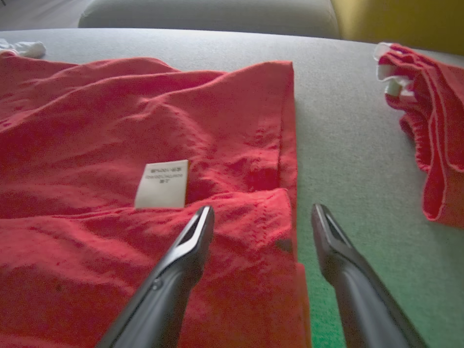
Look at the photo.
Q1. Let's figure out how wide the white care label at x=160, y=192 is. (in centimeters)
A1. around 2.8 cm

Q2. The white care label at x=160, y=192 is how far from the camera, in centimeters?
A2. around 14.0 cm

